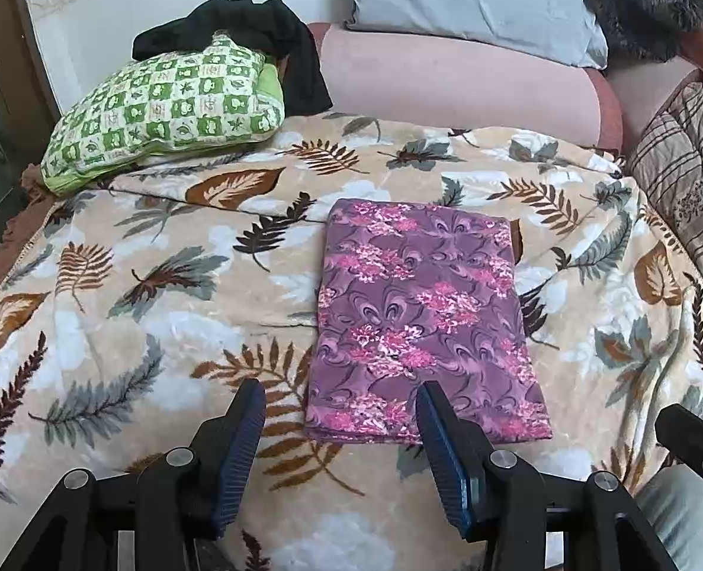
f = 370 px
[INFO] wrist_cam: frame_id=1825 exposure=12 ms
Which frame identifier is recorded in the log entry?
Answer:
The recorded frame identifier is 1825.
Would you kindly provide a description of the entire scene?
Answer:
A beige blanket printed with brown and grey-green leaves covers a broad surface, and a folded purple cloth with pink flowers rests on it. Towards the back are a green and white patterned pillow with a black cloth on it, a long pink cushion and a pale blue-grey pillow. Black gripper jaws are visible along the lower edge.
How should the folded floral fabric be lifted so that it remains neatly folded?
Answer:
Support it from underneath, keeping it level.
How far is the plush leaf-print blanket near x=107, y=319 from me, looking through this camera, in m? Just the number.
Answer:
0.382
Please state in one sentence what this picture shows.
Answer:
The picture shows a folded purple floral cloth lying on a leaf-patterned blanket, with black gripper jaws in the foreground.
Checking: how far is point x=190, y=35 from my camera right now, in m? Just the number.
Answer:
0.554
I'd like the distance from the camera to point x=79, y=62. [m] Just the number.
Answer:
0.777
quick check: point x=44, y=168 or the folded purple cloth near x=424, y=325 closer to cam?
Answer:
folded purple cloth near x=424, y=325
